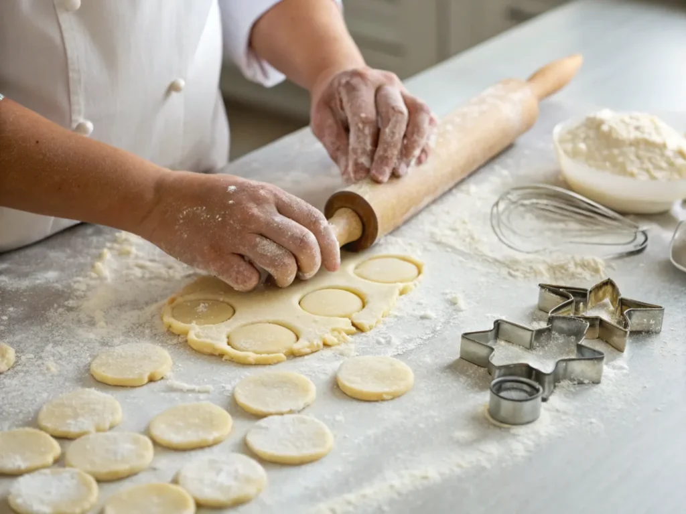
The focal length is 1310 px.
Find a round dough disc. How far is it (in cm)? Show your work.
Position in the image: (110, 454)
Opposite edges: (64, 457), (153, 452)
Apparent size = sqrt((153 - 64)^2 + (457 - 452)^2) = 89 px
Physical size: about 6.3 cm
Distance from the camera = focal length * physical size / apparent size = 1310 * 6.3 / 89 = 92.7 cm
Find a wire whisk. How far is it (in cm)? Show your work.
Position in the image: (563, 223)
Opposite edges: (490, 209), (647, 238)
Apparent size = sqrt((647 - 490)^2 + (238 - 209)^2) = 160 px
Physical size: about 15.3 cm
Distance from the camera = focal length * physical size / apparent size = 1310 * 15.3 / 160 = 125.3 cm
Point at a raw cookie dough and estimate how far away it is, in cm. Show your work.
Position in the image: (287, 316)
Opposite edges: (170, 330), (417, 281)
Apparent size = sqrt((417 - 170)^2 + (330 - 281)^2) = 252 px
Physical size: about 21.2 cm
Distance from the camera = focal length * physical size / apparent size = 1310 * 21.2 / 252 = 110.2 cm
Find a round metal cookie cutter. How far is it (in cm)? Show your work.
Position in the image: (515, 400)
Opposite edges: (488, 400), (542, 401)
Apparent size = sqrt((542 - 488)^2 + (401 - 400)^2) = 54 px
Physical size: about 4.0 cm
Distance from the camera = focal length * physical size / apparent size = 1310 * 4.0 / 54 = 97.0 cm
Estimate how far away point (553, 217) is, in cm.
127.4
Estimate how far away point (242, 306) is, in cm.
111.1
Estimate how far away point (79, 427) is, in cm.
95.3
